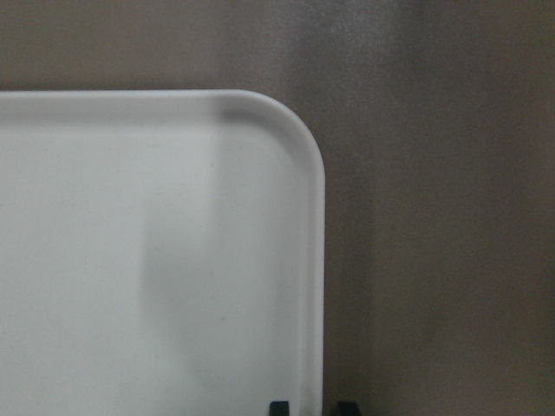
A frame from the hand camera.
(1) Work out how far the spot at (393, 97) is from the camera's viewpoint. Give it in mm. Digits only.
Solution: 160
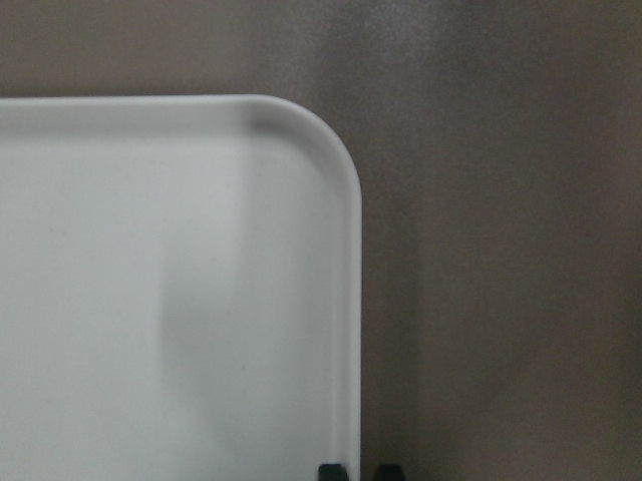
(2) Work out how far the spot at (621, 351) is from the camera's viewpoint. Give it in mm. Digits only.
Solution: 150
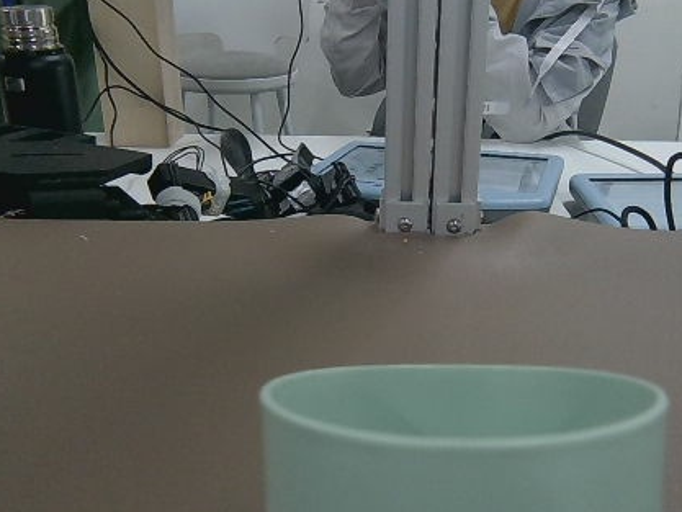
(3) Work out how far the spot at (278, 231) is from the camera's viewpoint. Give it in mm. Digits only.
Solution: 529
